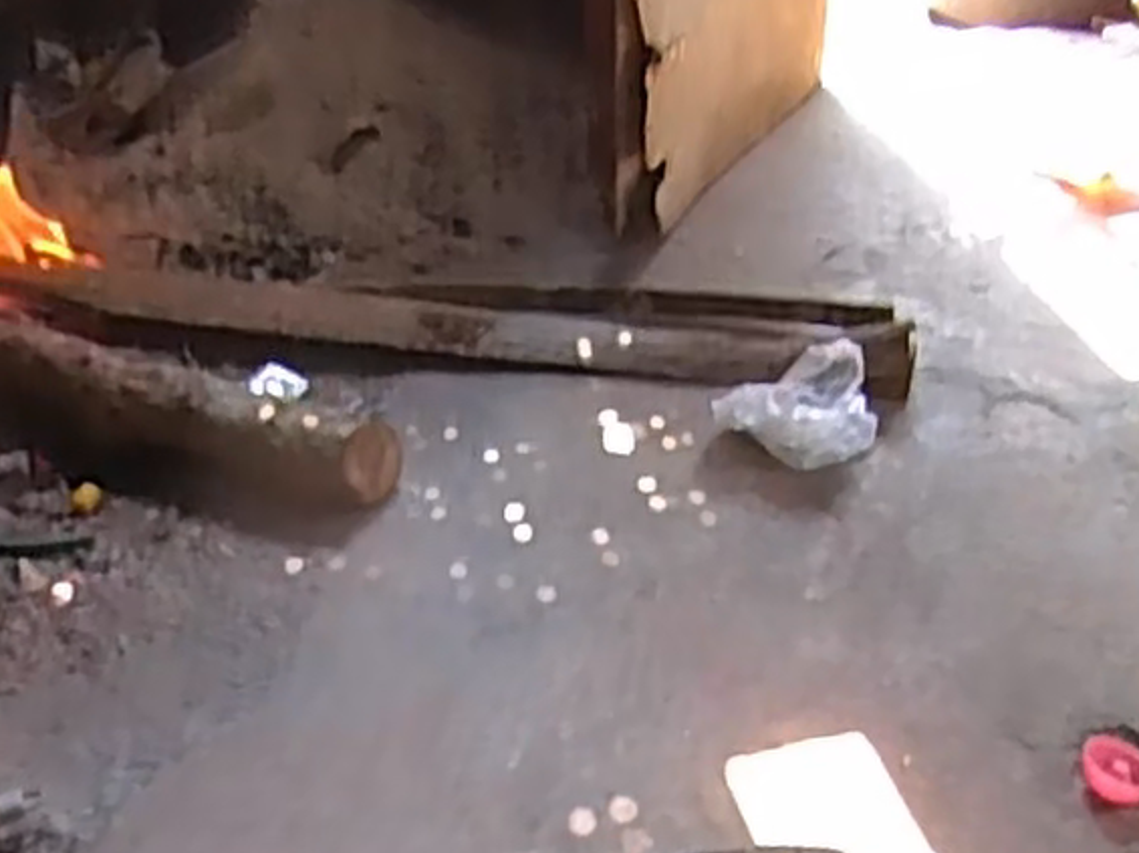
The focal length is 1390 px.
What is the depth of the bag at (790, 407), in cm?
141.7
